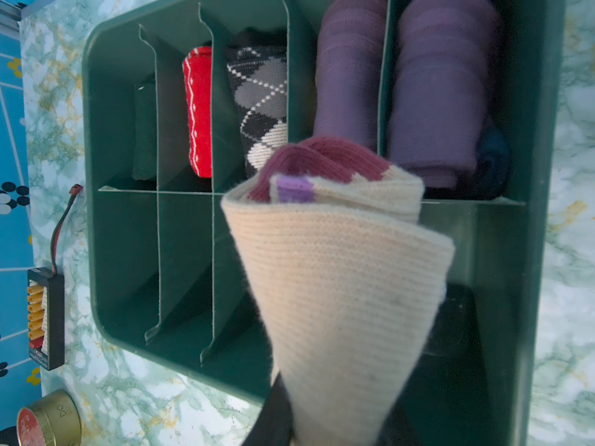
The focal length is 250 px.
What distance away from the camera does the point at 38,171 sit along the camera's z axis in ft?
1.530

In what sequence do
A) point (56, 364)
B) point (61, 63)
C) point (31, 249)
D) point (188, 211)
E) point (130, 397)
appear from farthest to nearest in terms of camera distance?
point (31, 249)
point (56, 364)
point (61, 63)
point (130, 397)
point (188, 211)

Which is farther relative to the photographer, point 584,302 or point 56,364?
point 56,364

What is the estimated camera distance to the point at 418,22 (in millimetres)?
114

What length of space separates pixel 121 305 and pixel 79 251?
24.7 centimetres

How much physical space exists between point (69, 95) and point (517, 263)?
1.837ft

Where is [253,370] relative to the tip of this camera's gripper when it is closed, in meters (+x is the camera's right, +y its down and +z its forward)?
(-0.039, 0.046, 0.081)

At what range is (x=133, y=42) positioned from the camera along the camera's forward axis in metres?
0.209

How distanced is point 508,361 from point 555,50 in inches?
4.67

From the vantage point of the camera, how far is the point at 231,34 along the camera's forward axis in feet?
0.583

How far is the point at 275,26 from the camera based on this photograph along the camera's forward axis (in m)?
0.167

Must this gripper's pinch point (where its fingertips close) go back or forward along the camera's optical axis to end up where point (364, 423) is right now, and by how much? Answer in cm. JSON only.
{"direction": "back", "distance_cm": 3.9}

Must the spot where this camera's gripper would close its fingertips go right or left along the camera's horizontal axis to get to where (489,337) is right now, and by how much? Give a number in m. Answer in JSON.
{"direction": "right", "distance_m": 0.094}

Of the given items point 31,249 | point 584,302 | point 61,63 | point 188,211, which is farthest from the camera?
point 31,249

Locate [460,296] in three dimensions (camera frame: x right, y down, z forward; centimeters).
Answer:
(11.3, 4.8, 16.2)

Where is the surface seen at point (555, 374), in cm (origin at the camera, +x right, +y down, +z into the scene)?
(16.8, 9.4, 14.5)

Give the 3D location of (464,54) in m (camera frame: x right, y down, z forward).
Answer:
(0.077, -0.073, 0.105)

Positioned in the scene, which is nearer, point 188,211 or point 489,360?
point 489,360

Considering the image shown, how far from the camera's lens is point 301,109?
6.11 inches

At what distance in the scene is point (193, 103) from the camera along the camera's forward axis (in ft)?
0.648

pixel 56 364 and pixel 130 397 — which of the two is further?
pixel 56 364

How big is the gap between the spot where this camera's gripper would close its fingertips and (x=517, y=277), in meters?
0.087

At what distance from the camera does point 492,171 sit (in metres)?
0.107

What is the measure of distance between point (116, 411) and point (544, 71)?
56.7 centimetres

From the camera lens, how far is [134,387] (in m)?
0.376

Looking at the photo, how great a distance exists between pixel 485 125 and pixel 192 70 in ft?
0.650

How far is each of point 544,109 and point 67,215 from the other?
566 millimetres
